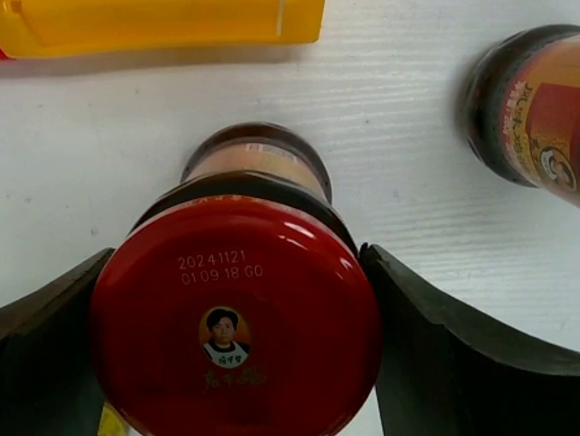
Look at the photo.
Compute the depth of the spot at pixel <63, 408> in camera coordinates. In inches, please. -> Its depth is about 3.9 inches.
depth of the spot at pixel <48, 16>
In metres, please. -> It's about 0.169 metres away.
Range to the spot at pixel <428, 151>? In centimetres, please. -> 23.5 centimetres from the camera.
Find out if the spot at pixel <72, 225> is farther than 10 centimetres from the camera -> yes
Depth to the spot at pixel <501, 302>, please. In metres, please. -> Roughly 0.260 metres from the viewpoint.
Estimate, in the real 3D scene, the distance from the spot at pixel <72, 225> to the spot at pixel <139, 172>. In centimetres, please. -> About 4.4 centimetres.
